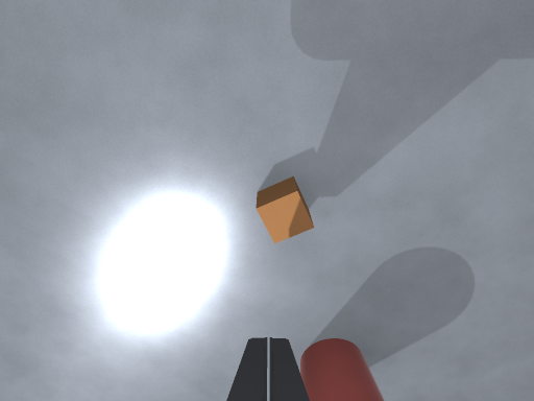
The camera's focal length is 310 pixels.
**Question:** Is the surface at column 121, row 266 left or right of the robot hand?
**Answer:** Easy: left.

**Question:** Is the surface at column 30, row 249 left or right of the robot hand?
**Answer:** Easy: left.

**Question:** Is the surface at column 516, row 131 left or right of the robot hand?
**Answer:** Easy: right.

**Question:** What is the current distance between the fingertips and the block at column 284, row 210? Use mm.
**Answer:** Roughly 63 mm.

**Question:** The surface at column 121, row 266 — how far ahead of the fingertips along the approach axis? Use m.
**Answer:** Roughly 0.065 m.

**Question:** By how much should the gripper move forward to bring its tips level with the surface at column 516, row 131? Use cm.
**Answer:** Roughly 6.7 cm ahead of the tips.

